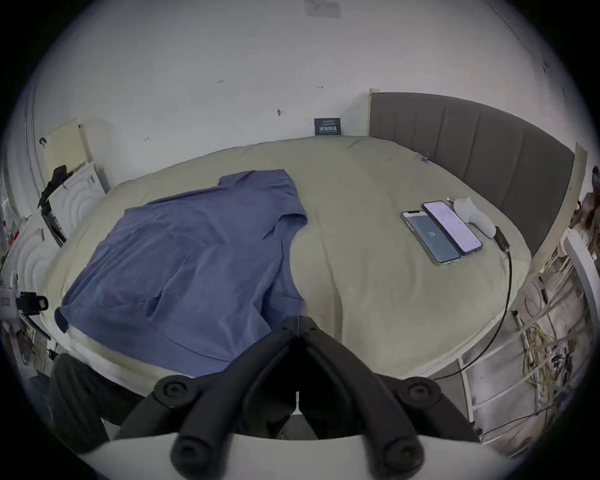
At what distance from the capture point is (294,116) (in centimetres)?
94.3

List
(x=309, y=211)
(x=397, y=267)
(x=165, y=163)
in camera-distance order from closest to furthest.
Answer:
(x=397, y=267), (x=309, y=211), (x=165, y=163)

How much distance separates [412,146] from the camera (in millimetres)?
589

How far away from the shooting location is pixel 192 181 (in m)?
0.551

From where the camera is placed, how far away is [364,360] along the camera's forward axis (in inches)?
6.17

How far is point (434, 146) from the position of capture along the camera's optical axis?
46.9 cm

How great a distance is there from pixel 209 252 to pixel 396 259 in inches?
11.82

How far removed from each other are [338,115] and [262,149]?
58.8cm

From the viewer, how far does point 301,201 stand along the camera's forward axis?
1.245ft

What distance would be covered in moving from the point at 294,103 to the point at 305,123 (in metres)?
0.151

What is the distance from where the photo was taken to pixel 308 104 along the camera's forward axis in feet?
2.943

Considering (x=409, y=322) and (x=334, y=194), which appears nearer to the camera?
(x=409, y=322)

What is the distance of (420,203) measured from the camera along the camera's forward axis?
345 mm

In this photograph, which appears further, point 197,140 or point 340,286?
point 197,140

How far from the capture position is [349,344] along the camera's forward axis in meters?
0.171

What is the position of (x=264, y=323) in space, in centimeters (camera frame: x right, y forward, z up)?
(-3.9, 18.2, -9.2)

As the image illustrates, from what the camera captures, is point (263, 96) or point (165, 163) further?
point (165, 163)

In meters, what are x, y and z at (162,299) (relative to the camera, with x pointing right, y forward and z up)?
(-0.196, 0.196, -0.084)

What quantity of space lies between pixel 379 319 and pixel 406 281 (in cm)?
7.3

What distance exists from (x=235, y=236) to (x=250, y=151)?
2.183 feet

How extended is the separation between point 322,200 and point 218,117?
1002 millimetres

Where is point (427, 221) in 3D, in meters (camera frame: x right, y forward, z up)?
(0.259, 0.302, 0.039)

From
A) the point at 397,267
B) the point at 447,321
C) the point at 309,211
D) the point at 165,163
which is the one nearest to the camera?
the point at 447,321
